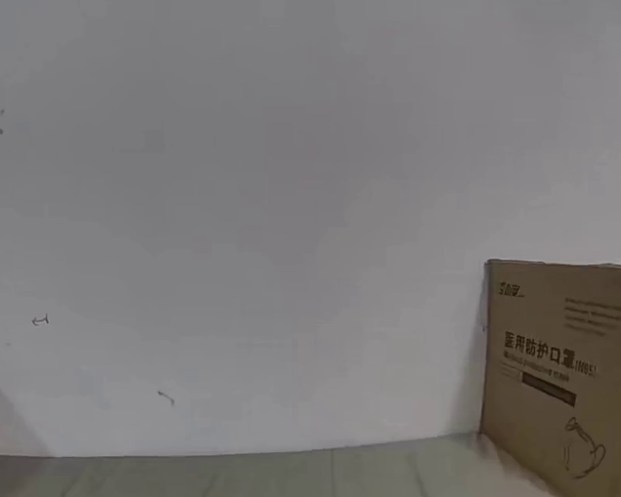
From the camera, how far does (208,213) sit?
1.102 meters

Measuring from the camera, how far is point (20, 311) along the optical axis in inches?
38.80

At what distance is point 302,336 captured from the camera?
1.142 m

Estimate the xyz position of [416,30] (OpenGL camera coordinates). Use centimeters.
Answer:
(34.8, 63.8, -124.2)

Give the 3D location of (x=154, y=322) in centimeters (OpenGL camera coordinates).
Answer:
(-39.1, -18.5, -106.4)

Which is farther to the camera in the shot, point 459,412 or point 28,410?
point 459,412

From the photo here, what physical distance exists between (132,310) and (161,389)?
22.4 centimetres

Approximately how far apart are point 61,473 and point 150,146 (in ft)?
2.874

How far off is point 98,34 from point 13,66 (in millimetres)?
258

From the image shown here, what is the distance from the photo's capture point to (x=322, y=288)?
3.796 feet

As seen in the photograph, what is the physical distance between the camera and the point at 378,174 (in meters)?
1.199

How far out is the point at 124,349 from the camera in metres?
1.045

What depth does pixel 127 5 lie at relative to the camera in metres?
1.076

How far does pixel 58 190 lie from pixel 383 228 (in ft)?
2.811

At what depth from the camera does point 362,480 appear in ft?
3.109

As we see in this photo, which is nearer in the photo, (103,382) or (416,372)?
(103,382)

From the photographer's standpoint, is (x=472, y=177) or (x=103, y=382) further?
(x=472, y=177)

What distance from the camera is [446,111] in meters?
1.249

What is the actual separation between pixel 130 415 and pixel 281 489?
0.453 meters

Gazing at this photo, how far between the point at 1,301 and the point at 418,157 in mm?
1200

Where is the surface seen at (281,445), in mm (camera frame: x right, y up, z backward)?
(-59, -522, -1121)
